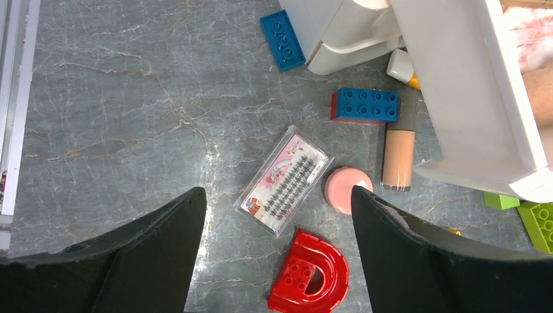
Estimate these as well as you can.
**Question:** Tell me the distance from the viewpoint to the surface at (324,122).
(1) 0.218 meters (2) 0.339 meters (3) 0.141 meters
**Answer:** 2

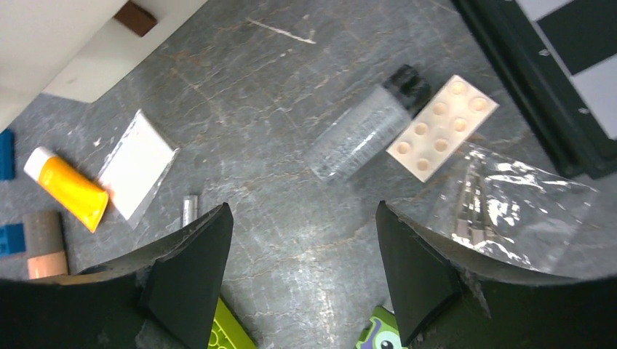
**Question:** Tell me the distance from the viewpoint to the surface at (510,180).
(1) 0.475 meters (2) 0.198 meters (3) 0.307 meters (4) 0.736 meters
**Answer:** 2

